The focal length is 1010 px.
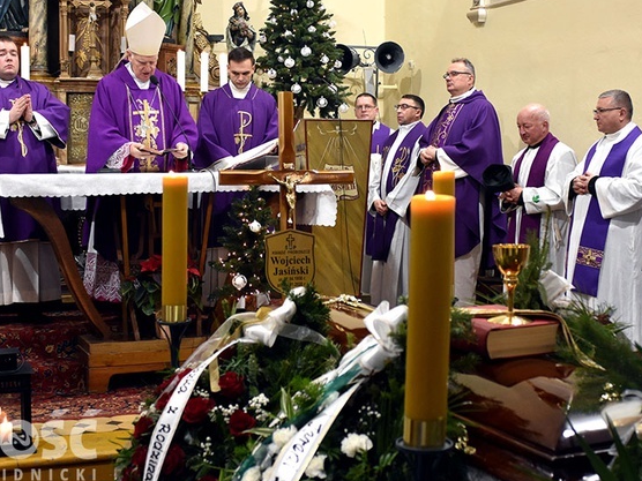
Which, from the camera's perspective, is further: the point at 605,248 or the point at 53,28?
the point at 53,28

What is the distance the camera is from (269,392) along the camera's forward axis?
1.88m

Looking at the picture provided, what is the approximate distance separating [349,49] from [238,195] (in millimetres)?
4147

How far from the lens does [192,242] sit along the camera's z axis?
5352 mm

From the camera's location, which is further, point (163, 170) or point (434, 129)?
point (434, 129)

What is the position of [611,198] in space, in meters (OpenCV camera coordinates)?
(1.72, -0.25, 5.91)

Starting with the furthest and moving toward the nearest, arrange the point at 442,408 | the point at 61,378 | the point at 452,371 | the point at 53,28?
the point at 53,28, the point at 61,378, the point at 452,371, the point at 442,408

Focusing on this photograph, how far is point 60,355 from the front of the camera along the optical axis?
209 inches

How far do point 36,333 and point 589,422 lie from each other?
440 centimetres

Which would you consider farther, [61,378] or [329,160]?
[329,160]

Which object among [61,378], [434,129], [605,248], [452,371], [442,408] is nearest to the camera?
[442,408]

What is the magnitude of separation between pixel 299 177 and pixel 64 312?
7.23 feet

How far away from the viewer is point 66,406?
15.5 feet

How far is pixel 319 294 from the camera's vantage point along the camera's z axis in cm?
204

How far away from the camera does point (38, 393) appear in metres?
5.01

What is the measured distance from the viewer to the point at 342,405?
1506 mm

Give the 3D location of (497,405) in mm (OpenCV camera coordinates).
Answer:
(254, 238, 1452)

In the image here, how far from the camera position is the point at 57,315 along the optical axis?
5.95 meters

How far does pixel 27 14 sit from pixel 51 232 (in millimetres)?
4057

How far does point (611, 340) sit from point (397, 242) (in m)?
6.29

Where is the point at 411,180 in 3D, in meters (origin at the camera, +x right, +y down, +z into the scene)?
(0.65, -0.43, 7.26)

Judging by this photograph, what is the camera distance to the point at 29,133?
18.9 feet

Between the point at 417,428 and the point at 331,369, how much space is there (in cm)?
77
